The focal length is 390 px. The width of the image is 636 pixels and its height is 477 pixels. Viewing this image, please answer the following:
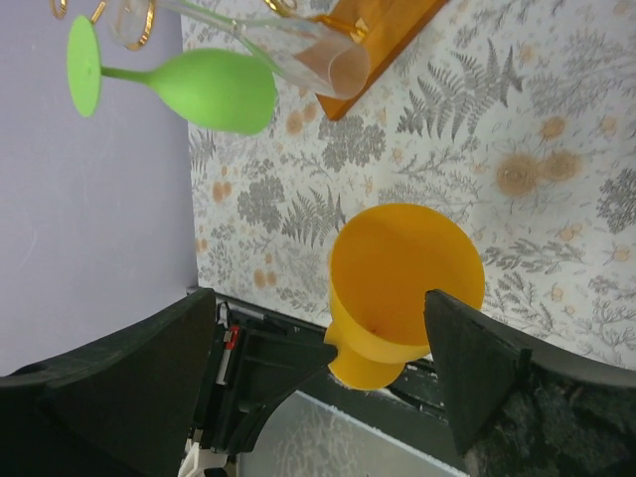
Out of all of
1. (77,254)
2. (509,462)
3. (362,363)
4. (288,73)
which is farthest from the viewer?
(77,254)

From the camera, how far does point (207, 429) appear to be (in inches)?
12.35

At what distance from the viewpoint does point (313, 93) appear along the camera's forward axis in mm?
608

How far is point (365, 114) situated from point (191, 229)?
2.042 feet

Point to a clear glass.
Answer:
(298, 55)

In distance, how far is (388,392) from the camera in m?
0.567

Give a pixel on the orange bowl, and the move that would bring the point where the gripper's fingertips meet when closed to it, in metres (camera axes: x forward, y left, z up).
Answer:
(407,263), offset (0.080, -0.052, 0.006)

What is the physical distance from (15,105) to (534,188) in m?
0.893

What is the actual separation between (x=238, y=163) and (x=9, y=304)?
1.727 ft

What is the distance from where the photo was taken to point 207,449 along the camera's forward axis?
31.7 cm

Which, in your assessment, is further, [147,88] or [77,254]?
[147,88]

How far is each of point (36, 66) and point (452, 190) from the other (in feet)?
2.682

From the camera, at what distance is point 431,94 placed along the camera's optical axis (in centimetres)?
46.9

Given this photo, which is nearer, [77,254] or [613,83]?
[613,83]

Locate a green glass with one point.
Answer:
[214,89]

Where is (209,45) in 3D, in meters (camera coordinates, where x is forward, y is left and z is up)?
(0.804, 0.234, 0.412)

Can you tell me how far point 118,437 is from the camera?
2.95 inches

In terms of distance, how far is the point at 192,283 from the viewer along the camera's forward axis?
101.9 centimetres

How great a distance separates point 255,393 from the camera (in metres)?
0.328

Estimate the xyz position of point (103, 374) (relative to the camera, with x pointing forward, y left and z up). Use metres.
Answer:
(0.070, 0.040, -0.024)
